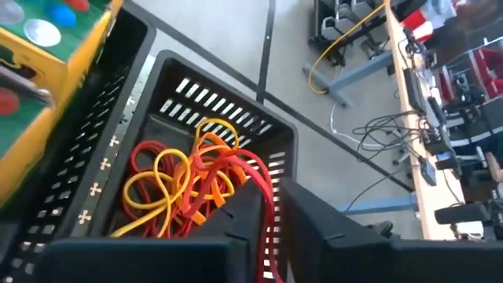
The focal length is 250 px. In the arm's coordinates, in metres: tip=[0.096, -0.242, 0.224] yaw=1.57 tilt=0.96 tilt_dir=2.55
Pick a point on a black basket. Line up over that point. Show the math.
Black basket: pixel (41, 211)
Spot straight below the gripper: (196, 205)
Error right in the picture ≈ -0.076 m
Error up in the picture ≈ -0.010 m
Picture right, in the arm's axes = (cos(yaw), sin(yaw)) = (cos(1.57), sin(1.57)) = (0.001, 1.000)
Picture up, in the arm's axes = (-sin(yaw), cos(yaw)) = (-1.000, 0.001)
Move = error right · picture right + error up · picture up = -0.076 · (0.001, 1.000) + (-0.010) · (-1.000, 0.001) = (0.010, -0.076) m
Goal = tip + move = (0.096, -0.242) + (0.010, -0.076) = (0.106, -0.318) m
Length of the move = √(0.010² + (-0.076)²) = 0.077 m
Lined up before moving (within 0.02 m)? 0.077 ≥ 0.02, so no
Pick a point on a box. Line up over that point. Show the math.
Box: pixel (53, 64)
Spot straight below the gripper: (196, 205)
Error right in the picture ≈ -0.083 m
Error up in the picture ≈ 0.020 m
Picture right, in the arm's axes = (cos(yaw), sin(yaw)) = (cos(1.57), sin(1.57)) = (0.001, 1.000)
Picture up, in the arm's axes = (-sin(yaw), cos(yaw)) = (-1.000, 0.001)
Move = error right · picture right + error up · picture up = -0.083 · (0.001, 1.000) + 0.020 · (-1.000, 0.001) = (-0.020, -0.083) m
Goal = tip + move = (0.096, -0.242) + (-0.020, -0.083) = (0.076, -0.325) m
Length of the move = √((-0.020)² + (-0.083)²) = 0.085 m
Lined up before moving (within 0.02 m)? 0.085 ≥ 0.02, so no
